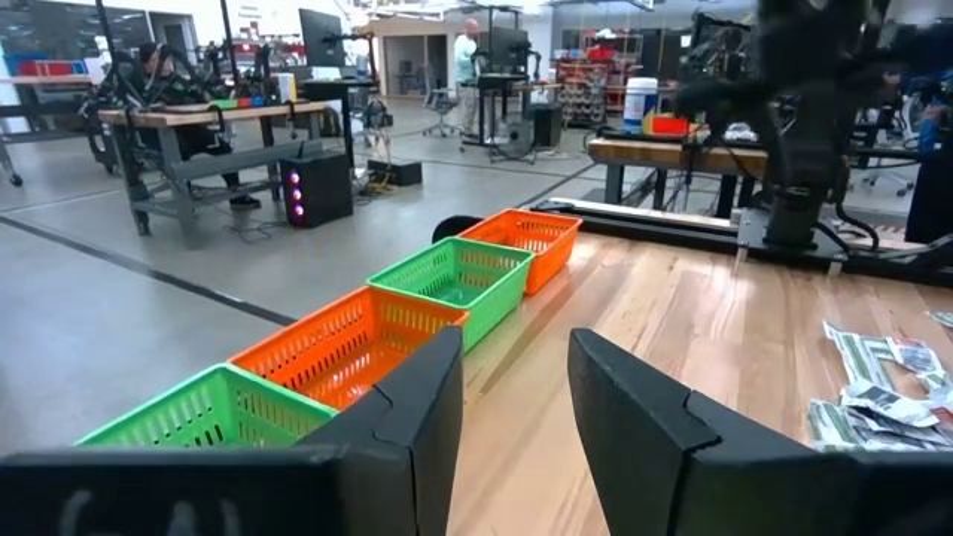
The gripper is lined up with the green basket at column 227, row 408 once it moves 18.1 cm left and 14.1 cm down.
Along the tool axis, the green basket at column 227, row 408 sits beyond the tool tip by 17.5 cm.
